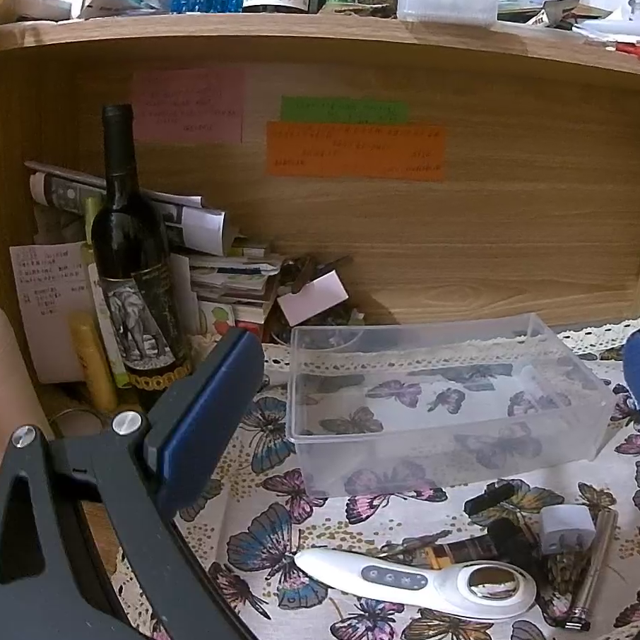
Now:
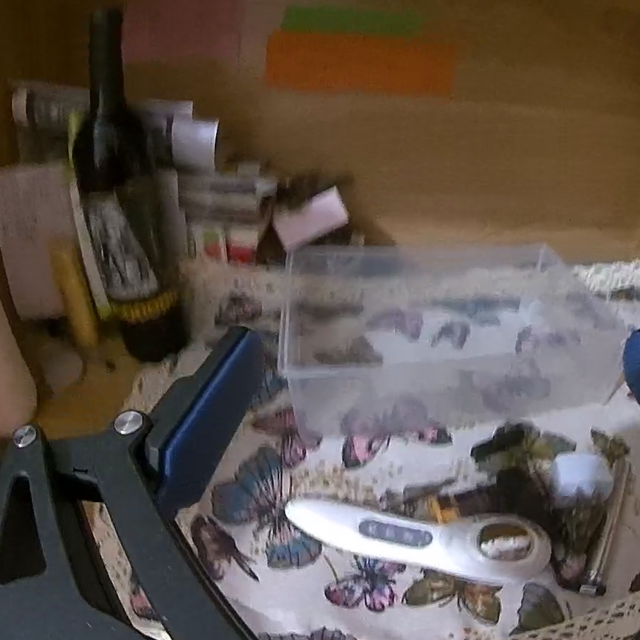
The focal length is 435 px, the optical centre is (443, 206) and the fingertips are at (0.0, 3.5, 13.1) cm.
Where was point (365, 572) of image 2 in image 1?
[367, 612]
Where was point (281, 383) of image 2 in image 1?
[289, 448]
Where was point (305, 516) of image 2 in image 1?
[312, 563]
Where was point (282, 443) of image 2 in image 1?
[291, 502]
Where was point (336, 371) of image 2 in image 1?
[340, 437]
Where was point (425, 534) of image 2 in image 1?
[421, 578]
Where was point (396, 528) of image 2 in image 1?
[395, 572]
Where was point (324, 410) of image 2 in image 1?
[330, 472]
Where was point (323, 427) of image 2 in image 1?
[328, 487]
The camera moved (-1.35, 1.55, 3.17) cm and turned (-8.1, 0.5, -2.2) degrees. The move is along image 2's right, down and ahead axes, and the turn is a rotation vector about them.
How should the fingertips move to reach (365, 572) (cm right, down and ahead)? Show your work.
Match in image 1: (367, 612)
Lens distortion: too large to triangulate
Estimated depth ≈ 17.7 cm
Right of the camera ≈ -4.4 cm
Down from the camera ≈ 20.7 cm
From the fingertips = (right, down, depth) - fingertips = (-4.4, 20.7, 17.7) - (0.0, 3.5, 13.1) = (-4.4, 17.2, 4.6) cm
Is that point where the fingertips would close? no
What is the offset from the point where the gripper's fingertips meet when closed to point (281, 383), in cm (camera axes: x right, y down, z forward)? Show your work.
Match in image 1: (289, 448)
Lens distortion: too large to triangulate
Estimated depth ≈ 30.7 cm
Right of the camera ≈ -12.9 cm
Down from the camera ≈ 14.1 cm
From the fingertips = (right, down, depth) - fingertips = (-12.9, 14.1, 30.7) - (0.0, 3.5, 13.1) = (-12.9, 10.6, 17.6) cm
Is that point where the fingertips would close? no
